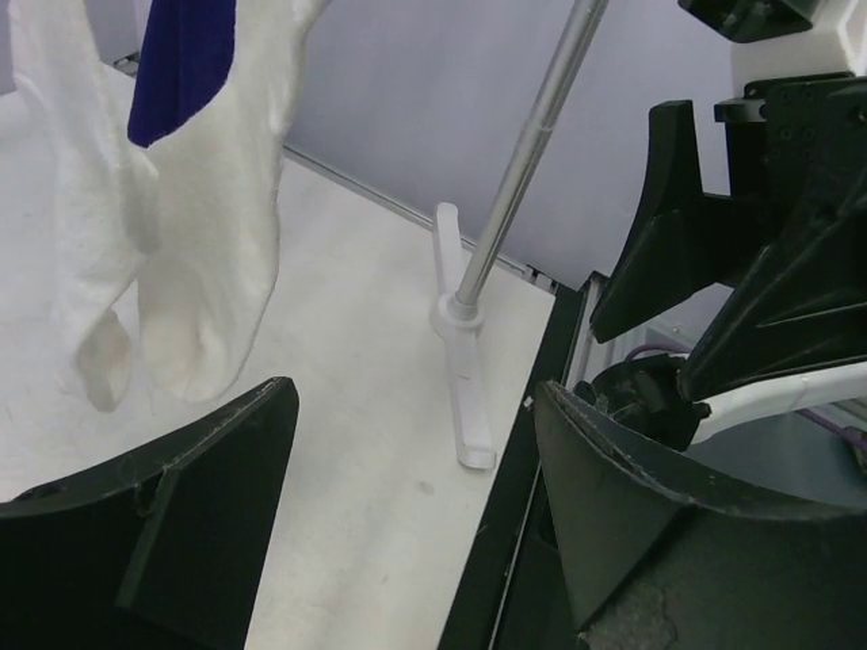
Q1. How far the fingers are from the metal pole?
A1. About 39.8 cm

